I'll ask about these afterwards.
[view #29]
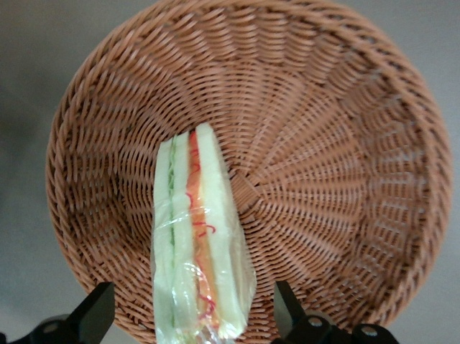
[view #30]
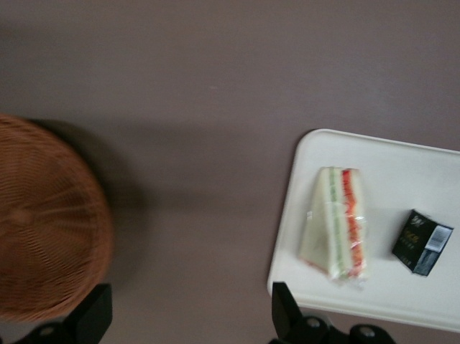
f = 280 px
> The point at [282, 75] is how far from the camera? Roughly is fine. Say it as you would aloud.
three hundred sixty millimetres
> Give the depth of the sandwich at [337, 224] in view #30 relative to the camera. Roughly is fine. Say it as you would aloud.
three hundred thirty-eight millimetres
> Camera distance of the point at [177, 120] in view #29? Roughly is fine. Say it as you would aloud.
two hundred thirty-six millimetres
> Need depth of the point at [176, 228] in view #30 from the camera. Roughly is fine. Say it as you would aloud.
four hundred twelve millimetres
